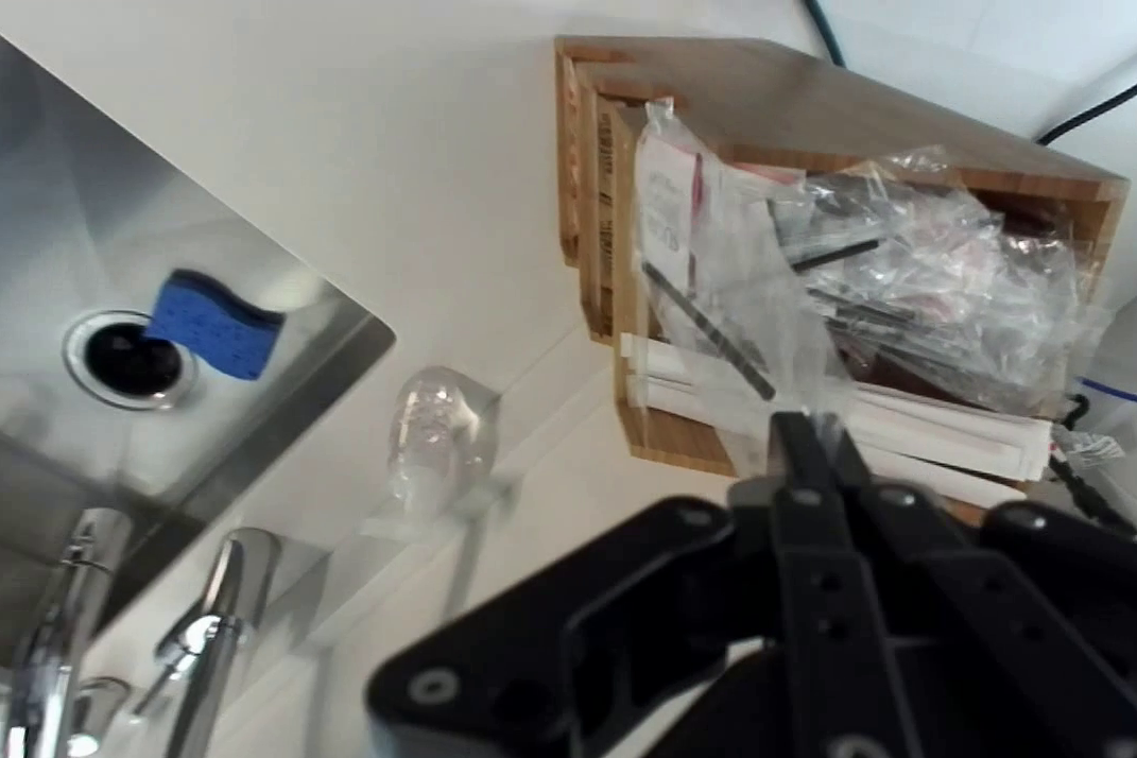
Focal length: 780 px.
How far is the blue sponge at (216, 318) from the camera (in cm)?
82.3
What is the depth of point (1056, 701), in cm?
7.6
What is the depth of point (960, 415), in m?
0.36
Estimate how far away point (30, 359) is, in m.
0.80
